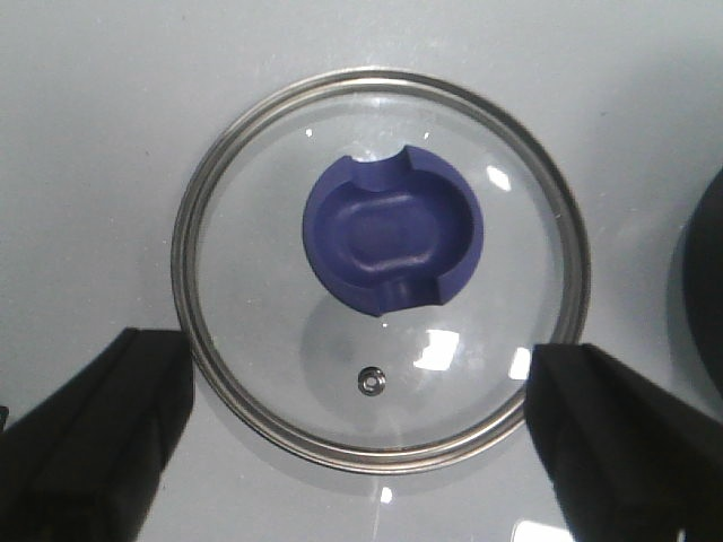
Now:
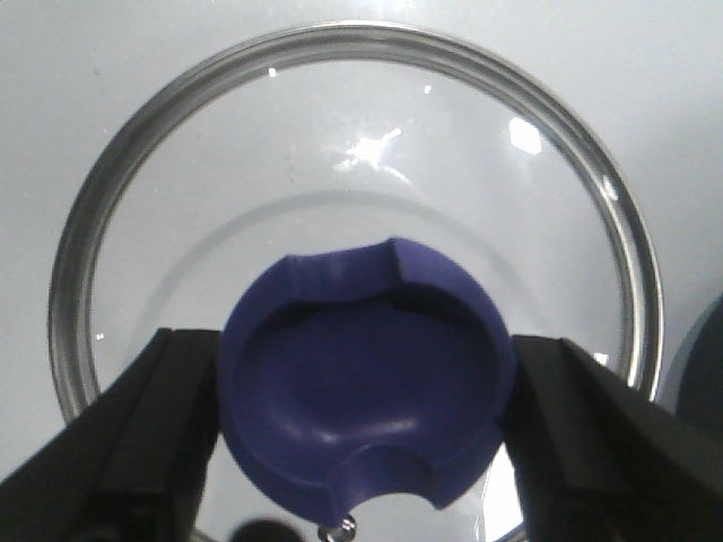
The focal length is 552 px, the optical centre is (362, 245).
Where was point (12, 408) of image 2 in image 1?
[85, 278]
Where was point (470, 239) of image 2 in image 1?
[482, 141]
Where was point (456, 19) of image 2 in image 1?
out of view
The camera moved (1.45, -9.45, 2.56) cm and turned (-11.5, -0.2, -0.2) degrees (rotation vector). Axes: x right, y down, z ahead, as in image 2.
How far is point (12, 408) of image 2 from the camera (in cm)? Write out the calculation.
Match in image 1: (85, 278)
Lens distortion: small
Without the rotation = (85, 278) rotated by (11.5, 0.2, 0.2) degrees = (85, 166)
Parallax in y = 166 - 408 = -242 px
Pixels from centre = 166 - 245 = -79 px
Depth = (focal length · move down - pixels from centre · move ahead) / parallax = (552 · (-9.45) - (-79) · 2.56) / (-242) = (-5216.4 - (-202.24)) / (-242) = -5014.16 / (-242) = 20.7 cm
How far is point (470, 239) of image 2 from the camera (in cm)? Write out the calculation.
Match in image 1: (482, 141)
Lens distortion: small
Without the rotation = (482, 141) rotated by (11.5, 0.2, 0.2) degrees = (492, 20)
Parallax in y = 20 - 239 = -219 px
Pixels from centre = 20 - 245 = -225 px
Depth = (focal length · move down - pixels from centre · move ahead) / parallax = (552 · (-9.45) - (-225) · 2.56) / (-219) = (-5216.4 - (-576)) / (-219) = -4640.4 / (-219) = 21.2 cm
